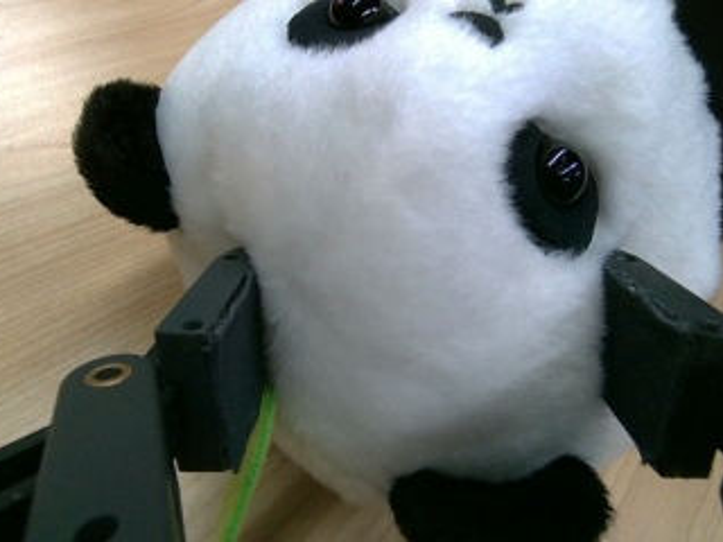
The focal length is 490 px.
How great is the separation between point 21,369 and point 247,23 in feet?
0.342

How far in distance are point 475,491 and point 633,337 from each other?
34 mm

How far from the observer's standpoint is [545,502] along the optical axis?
0.076 metres

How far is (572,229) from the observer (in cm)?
7.6

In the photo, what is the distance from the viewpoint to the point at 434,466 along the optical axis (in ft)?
0.264

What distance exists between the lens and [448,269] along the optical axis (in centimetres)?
7.0

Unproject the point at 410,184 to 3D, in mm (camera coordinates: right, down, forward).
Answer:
(7, -12, 68)

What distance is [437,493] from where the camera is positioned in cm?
7.8

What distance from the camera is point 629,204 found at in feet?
0.263

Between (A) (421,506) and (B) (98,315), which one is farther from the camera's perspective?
(B) (98,315)

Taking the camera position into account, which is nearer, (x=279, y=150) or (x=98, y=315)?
(x=279, y=150)

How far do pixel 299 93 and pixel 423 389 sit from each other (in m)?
0.049

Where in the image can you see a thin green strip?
[249, 468]

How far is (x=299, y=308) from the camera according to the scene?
83 millimetres

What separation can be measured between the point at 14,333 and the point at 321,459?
9.5cm

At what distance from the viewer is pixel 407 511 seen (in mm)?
79

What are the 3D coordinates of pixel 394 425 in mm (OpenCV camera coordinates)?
(5, 25, 79)
